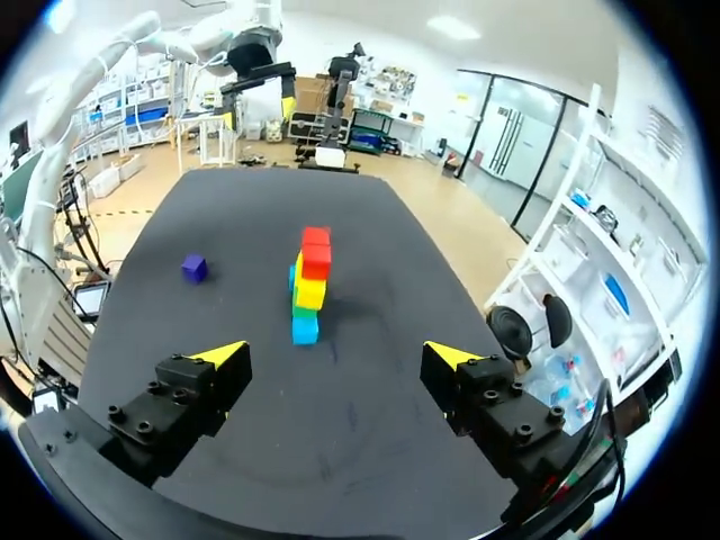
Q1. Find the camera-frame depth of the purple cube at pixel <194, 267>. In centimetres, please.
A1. Measured from the camera, the purple cube at pixel <194, 267> is 31 centimetres away.

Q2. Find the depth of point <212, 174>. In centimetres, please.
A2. Measured from the camera, point <212, 174> is 61 centimetres away.

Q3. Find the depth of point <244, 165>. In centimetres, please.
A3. Measured from the camera, point <244, 165> is 259 centimetres away.

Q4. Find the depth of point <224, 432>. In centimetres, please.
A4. Measured from the camera, point <224, 432> is 18 centimetres away.

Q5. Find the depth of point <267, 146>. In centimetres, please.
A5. Measured from the camera, point <267, 146> is 327 centimetres away.

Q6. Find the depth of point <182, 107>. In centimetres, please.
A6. Measured from the camera, point <182, 107> is 285 centimetres away.

